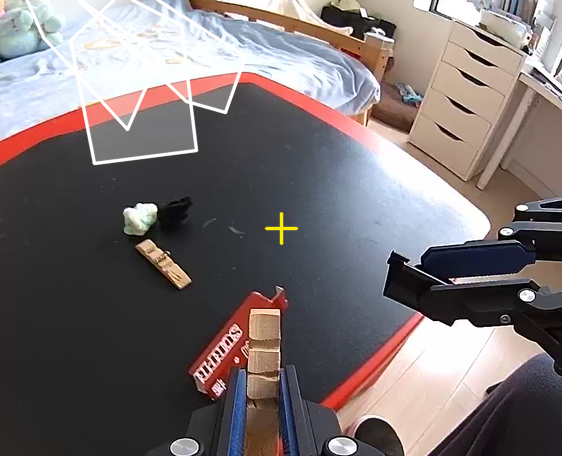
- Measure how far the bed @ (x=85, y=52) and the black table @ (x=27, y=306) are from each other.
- roughly 1.020 m
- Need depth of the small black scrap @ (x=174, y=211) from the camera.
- roughly 0.298 m
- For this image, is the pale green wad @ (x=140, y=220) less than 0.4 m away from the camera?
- yes
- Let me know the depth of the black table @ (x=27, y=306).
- roughly 0.223 m
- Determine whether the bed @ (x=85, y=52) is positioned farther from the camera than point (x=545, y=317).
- yes
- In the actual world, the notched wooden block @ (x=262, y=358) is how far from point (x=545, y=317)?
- roughly 0.111 m
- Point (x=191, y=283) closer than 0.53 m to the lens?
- yes
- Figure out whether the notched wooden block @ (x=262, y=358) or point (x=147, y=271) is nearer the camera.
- the notched wooden block @ (x=262, y=358)
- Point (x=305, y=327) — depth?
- roughly 0.255 m
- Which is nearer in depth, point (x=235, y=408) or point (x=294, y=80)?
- point (x=235, y=408)
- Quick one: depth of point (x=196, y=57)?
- roughly 0.899 m
